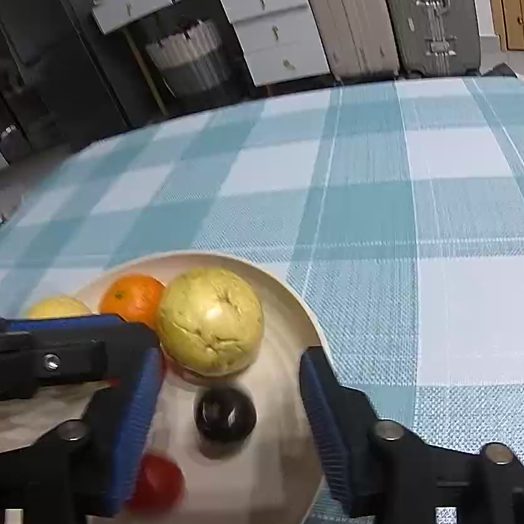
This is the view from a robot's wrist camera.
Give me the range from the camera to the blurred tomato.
About 12.7 cm.
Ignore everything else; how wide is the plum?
About 2.5 cm.
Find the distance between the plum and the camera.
About 14.3 cm.
